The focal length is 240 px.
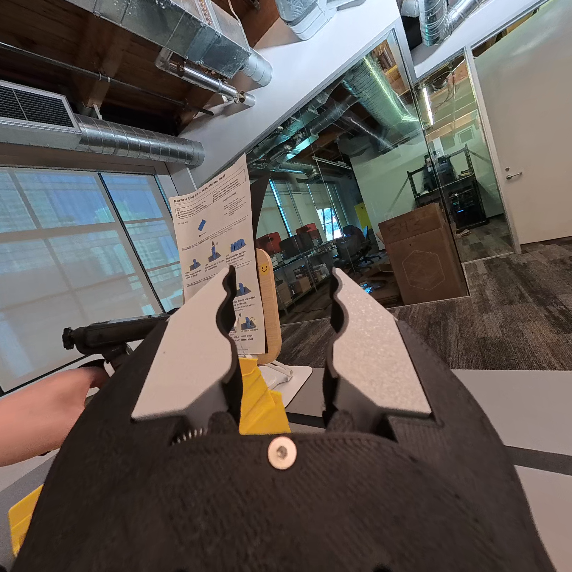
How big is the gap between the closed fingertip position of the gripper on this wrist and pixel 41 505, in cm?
12.9

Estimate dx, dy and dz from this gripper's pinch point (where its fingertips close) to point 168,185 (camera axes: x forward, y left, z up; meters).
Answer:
(3.461, 1.773, 1.501)

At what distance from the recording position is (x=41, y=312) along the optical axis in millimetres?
2352

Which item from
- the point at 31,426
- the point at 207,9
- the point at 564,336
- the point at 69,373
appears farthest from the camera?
the point at 207,9

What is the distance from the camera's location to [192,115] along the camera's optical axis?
10.722ft

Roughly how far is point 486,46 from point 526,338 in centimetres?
331.8

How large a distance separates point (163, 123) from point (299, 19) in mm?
2299

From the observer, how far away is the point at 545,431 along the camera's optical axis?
0.29 m

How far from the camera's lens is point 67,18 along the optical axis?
1964 millimetres

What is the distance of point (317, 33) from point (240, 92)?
881 mm

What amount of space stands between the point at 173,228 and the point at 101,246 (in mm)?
989

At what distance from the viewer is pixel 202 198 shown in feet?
2.06

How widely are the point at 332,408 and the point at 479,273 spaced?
319.3 cm

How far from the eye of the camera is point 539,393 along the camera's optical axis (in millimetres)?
339

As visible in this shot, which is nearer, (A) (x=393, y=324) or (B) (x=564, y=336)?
(A) (x=393, y=324)

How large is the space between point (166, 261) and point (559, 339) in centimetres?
393.7

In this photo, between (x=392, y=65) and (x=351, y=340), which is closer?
(x=351, y=340)

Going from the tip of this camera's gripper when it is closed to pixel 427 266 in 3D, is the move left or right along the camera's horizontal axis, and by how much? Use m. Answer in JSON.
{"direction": "right", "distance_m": 1.420}

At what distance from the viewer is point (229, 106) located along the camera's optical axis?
2920 millimetres

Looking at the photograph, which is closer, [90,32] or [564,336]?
[564,336]

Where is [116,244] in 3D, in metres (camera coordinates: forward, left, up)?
(2.989, 2.113, 0.514)

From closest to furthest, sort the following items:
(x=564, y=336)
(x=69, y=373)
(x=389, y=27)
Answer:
(x=69, y=373), (x=564, y=336), (x=389, y=27)

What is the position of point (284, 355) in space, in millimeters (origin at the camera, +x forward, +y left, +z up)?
(2606, 11, -752)

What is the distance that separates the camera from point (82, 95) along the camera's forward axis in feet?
7.90

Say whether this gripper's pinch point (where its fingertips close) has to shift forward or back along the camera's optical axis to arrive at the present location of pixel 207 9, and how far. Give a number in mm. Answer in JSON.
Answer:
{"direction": "forward", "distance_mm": 1612}

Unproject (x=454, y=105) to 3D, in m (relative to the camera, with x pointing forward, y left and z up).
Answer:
(3.152, -2.216, 2.373)

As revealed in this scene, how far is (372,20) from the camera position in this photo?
77.33 inches
